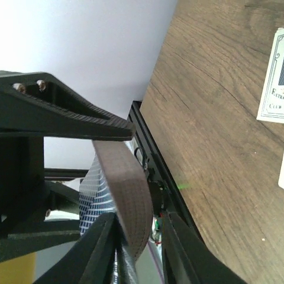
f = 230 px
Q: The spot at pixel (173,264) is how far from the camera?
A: 7.3 centimetres
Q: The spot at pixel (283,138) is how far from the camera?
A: 23.8 centimetres
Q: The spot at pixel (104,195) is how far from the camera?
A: 9.7 centimetres
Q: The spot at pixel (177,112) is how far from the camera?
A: 43.1 centimetres
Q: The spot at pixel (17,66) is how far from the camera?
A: 51.6 centimetres
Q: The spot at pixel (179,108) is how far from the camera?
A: 42.7 centimetres
